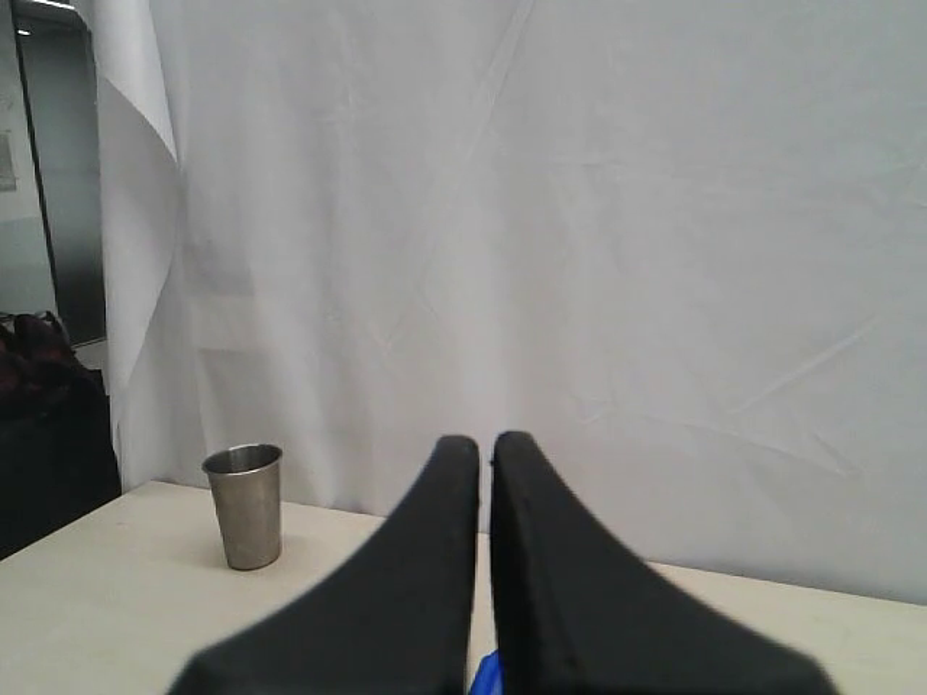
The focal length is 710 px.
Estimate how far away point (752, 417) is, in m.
0.747
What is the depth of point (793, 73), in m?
0.670
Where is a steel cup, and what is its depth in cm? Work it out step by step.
Position in the image: (246, 506)
Edges: (216, 507), (280, 507)
Apparent span = 280 - 216 = 64 px
Actual span: about 7.1 cm
Depth = focal length * actual span / apparent span = 710 * 7.1 / 64 = 78.8 cm
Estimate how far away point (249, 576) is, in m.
0.775
